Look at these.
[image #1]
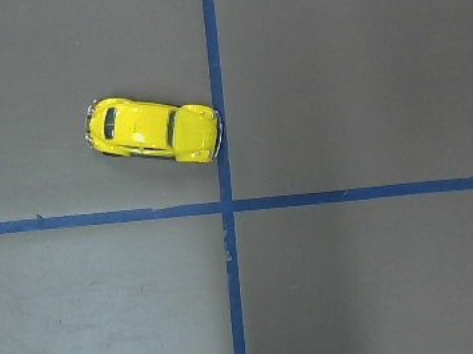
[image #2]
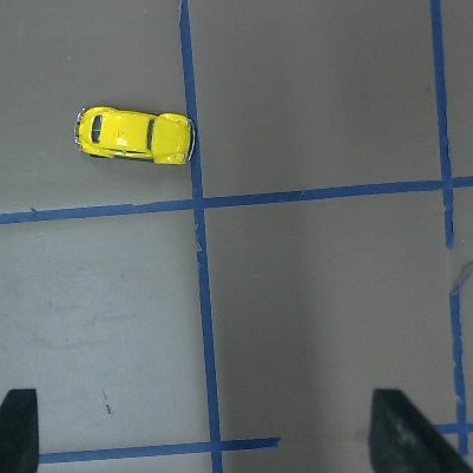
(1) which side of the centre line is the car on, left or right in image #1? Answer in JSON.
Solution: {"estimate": "left"}
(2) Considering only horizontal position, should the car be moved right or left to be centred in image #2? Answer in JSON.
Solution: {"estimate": "right"}
